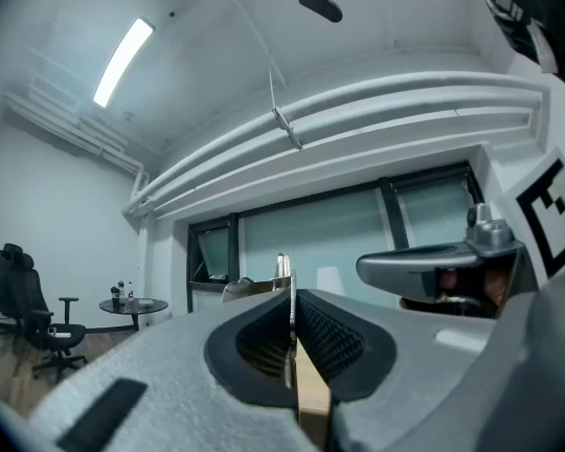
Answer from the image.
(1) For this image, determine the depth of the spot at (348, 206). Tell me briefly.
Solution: 4.6 feet, roughly.
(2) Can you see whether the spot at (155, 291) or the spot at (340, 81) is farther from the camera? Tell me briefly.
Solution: The spot at (155, 291).
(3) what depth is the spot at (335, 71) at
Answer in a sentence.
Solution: Its depth is about 4.1 feet.
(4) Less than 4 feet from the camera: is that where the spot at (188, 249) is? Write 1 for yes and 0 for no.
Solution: 0
